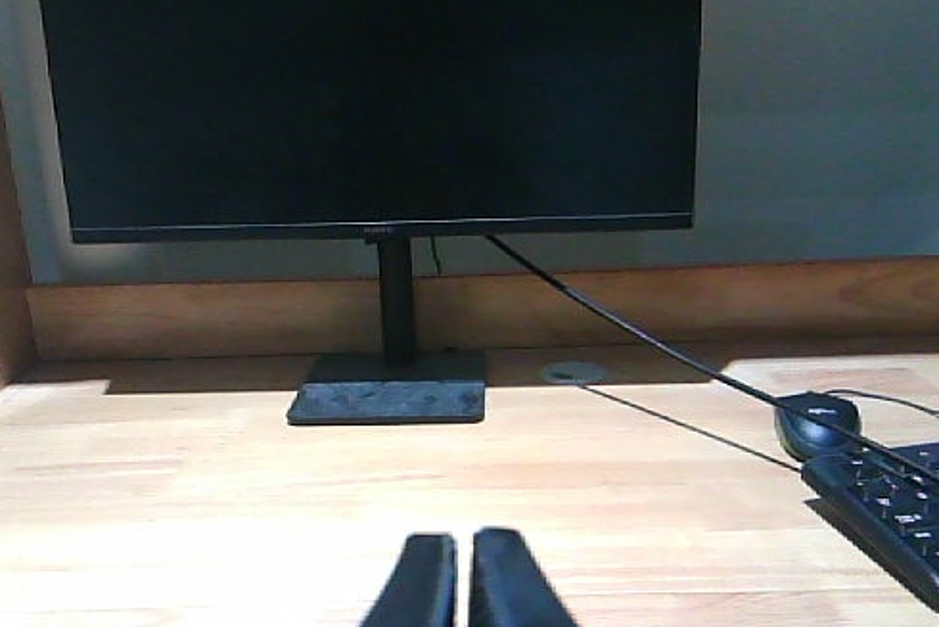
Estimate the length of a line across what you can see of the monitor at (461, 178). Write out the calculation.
True span: about 53.9 cm
Opposite edges: (64, 178), (694, 178)
Span in pixels = 694 - 64 = 630 px
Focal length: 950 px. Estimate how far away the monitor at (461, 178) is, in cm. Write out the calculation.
Distance = focal length * true span / span in pixels = 950 * 53.9 / 630 = 81.3 cm
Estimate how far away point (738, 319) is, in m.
1.009
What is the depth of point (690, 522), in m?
0.645
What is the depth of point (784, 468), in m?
0.718
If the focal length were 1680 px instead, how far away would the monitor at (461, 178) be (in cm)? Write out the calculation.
Distance = focal length * true span / span in pixels = 1680 * 53.9 / 630 = 143.7 cm
